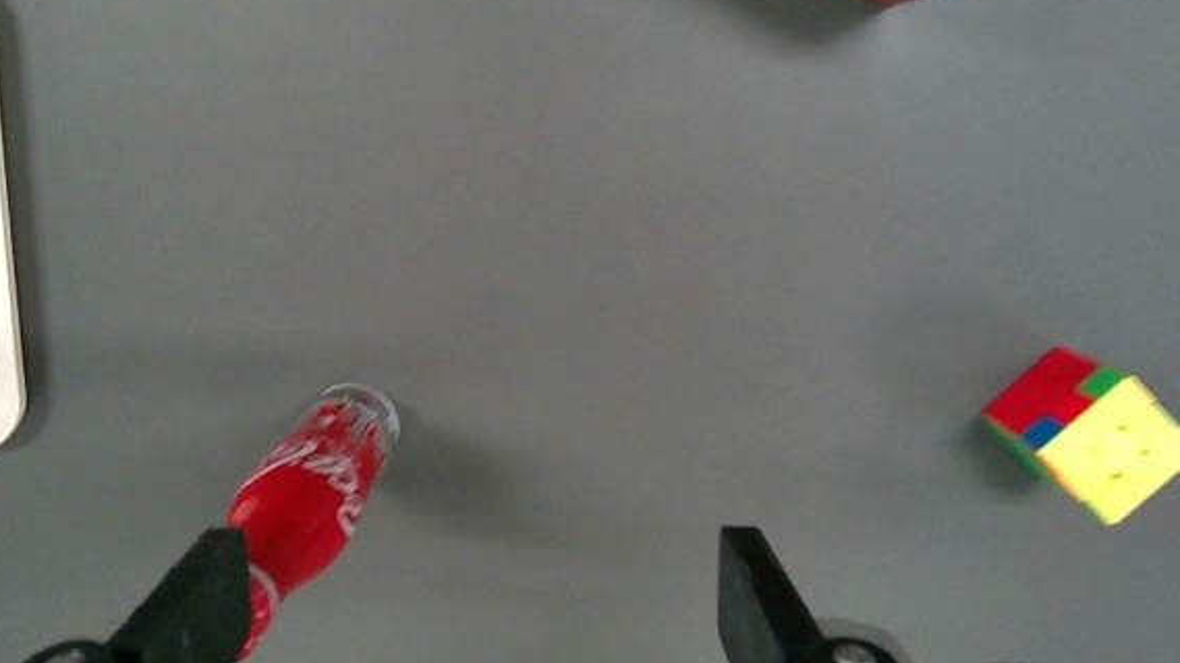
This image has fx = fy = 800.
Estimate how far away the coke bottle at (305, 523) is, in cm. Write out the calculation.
Real span ≈ 5.2 cm
Edge pixels: (252, 475), (341, 555)
Span in pixels = sqrt((341 - 252)^2 + (555 - 475)^2) = 120 px
Distance = focal length * real span / span in pixels = 800 * 5.2 / 120 = 34.7 cm
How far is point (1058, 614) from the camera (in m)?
0.462
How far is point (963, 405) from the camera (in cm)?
43.9
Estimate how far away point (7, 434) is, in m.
0.448
